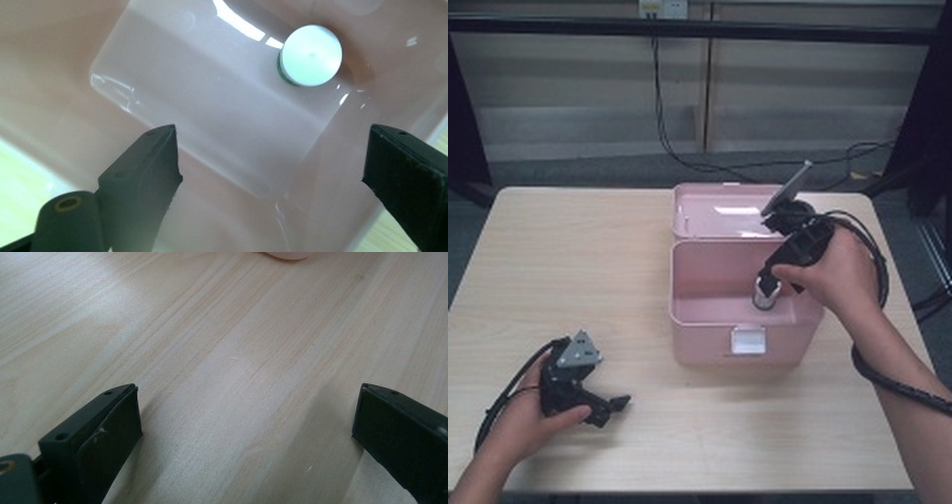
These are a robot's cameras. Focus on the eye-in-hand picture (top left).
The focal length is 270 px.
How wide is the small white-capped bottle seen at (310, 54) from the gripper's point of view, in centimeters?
About 4.1 centimeters across.
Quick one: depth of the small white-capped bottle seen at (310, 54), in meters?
Approximately 0.178 meters.
